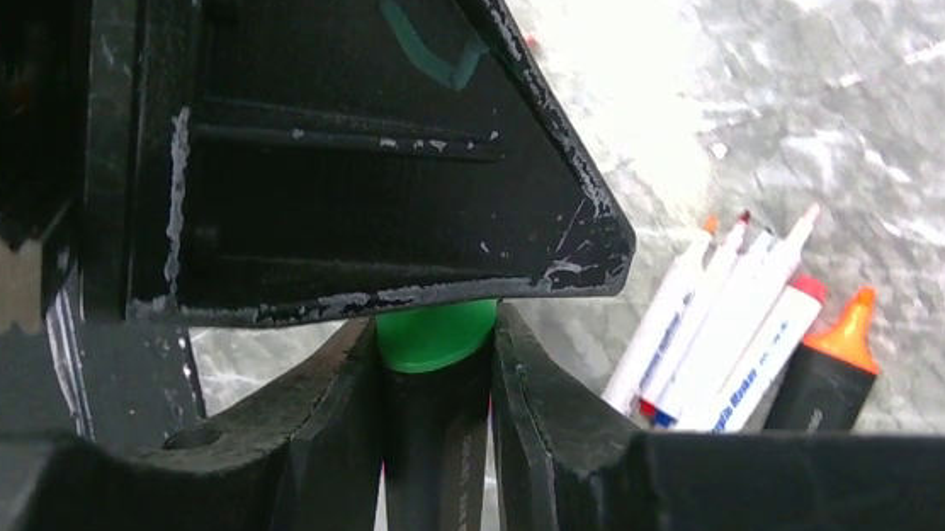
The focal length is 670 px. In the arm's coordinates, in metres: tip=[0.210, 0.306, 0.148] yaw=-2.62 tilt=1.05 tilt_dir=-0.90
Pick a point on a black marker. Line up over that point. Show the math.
Black marker: pixel (429, 528)
Where the gripper would land: (439, 317)
Gap right in the picture ≈ 0.000 m
Gap up in the picture ≈ -0.044 m
Picture right, in the arm's axes = (cos(yaw), sin(yaw)) = (cos(-2.62), sin(-2.62)) = (-0.867, -0.498)
Picture up, in the arm's axes = (-sin(yaw), cos(yaw)) = (0.498, -0.867)
Move = gap right * picture right + gap up * picture up = 0.000 * (-0.867, -0.498) + (-0.044) * (0.498, -0.867) = (-0.022, 0.038) m
Goal = tip + move = (0.210, 0.306) + (-0.022, 0.038) = (0.188, 0.344) m
Length of the move = sqrt((-0.022)^2 + 0.038^2) = 0.044 m
Lined up already (within 0.02 m)? 0.044 >= 0.02, so no
